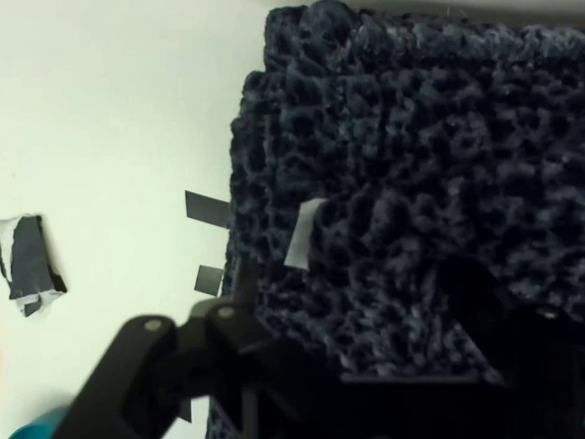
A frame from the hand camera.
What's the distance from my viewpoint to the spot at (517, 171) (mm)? 147 mm.
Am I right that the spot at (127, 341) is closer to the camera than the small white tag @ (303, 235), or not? Yes.
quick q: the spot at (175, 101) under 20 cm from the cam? No.
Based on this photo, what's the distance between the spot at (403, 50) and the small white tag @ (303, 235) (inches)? 2.9 in.
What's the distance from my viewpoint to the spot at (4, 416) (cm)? 38.1 cm.
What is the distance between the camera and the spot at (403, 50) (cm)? 15.7 cm.
